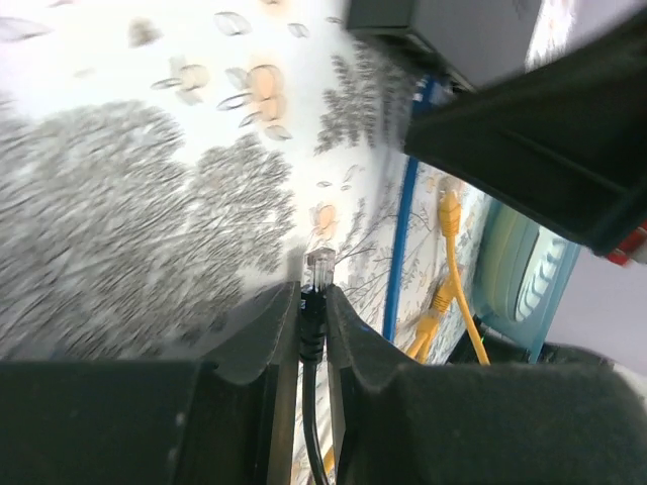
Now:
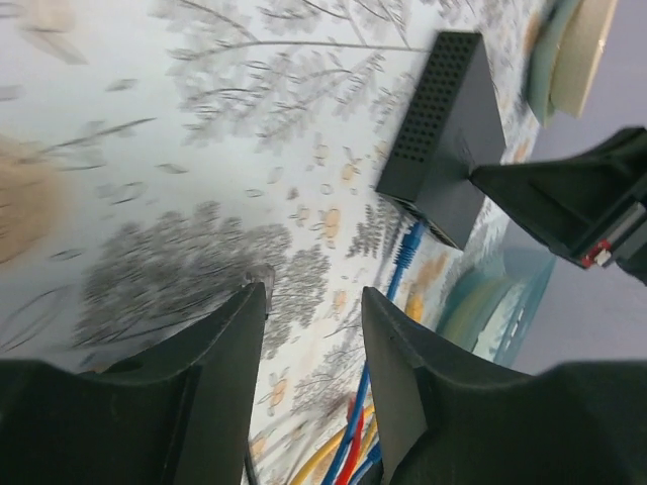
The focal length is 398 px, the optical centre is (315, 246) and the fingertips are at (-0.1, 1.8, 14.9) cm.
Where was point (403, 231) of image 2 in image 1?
[410, 98]
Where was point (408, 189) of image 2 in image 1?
[395, 10]
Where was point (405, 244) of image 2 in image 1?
[417, 116]
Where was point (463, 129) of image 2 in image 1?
out of view
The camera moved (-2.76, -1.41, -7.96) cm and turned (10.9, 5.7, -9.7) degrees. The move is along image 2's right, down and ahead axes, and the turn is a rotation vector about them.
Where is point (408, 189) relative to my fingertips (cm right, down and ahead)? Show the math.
Match in image 1: (395, 10)
Lens distortion: small
With the camera's turn undone = (395, 10) rotated by (-10.9, -5.7, 9.7) degrees = (378, 117)
Parallax in y = 117 - 189 = -72 px
Pixels from centre = 117 - 246 = -129 px
Depth = (focal length × move down - pixels from centre × move ahead) / parallax = (398 × (-1.41) - (-129) × (-7.96)) / (-72) = (-561.18 - 1026.84) / (-72) = -1588.02 / (-72) = 22.1 cm
Right of the camera = (x - centre x) × depth / focal length = (408 - 315) × 22.1 / 398 = 5.2 cm
Down from the camera = (y - centre y) × depth / focal length = (189 - 246) × 22.1 / 398 = -3.2 cm
Offset = (right, down, depth) - fingertips = (5.2, -3.2, 22.1) - (-0.1, 1.8, 14.9) = (5.3, -5.0, 7.2) cm
Between the fingers? no
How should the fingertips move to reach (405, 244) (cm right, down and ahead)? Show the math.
Match in image 1: (417, 116)
Lens distortion: small
With the camera's turn undone = (417, 116) rotated by (-10.9, -5.7, 9.7) degrees = (386, 212)
Parallax in y = 212 - 244 = -32 px
Pixels from centre = 212 - 246 = -34 px
Depth = (focal length × move down - pixels from centre × move ahead) / parallax = (398 × (-1.41) - (-34) × (-7.96)) / (-32) = (-561.18 - 270.64) / (-32) = -831.82 / (-32) = 26.0 cm
Right of the camera = (x - centre x) × depth / focal length = (405 - 315) × 26.0 / 398 = 5.9 cm
Down from the camera = (y - centre y) × depth / focal length = (244 - 246) × 26.0 / 398 = -0.1 cm
Offset = (right, down, depth) - fingertips = (5.9, -0.1, 26.0) - (-0.1, 1.8, 14.9) = (6.0, -1.9, 11.1) cm
Between the fingers? no
